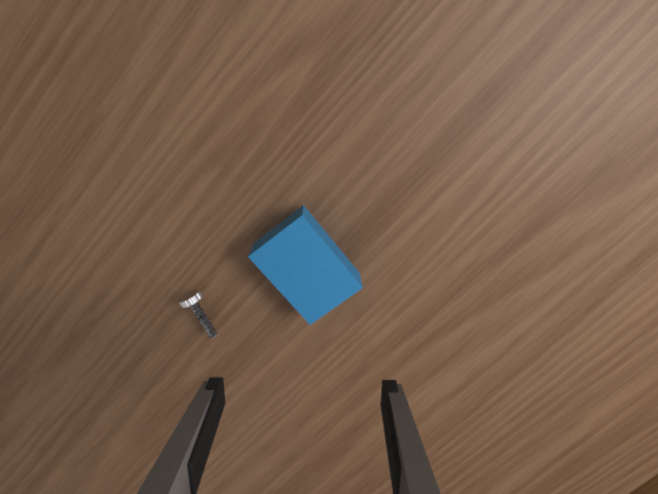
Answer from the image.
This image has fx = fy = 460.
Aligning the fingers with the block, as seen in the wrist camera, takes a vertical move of 1.2cm up.
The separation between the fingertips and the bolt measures 13.2cm.
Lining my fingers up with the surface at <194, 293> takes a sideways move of 7.4cm left.
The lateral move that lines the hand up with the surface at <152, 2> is 8.2cm left.
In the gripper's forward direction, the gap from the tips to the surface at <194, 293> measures 10.9cm.
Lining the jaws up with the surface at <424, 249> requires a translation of 6.9cm right and 1.3cm up.
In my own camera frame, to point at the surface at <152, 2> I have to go up.
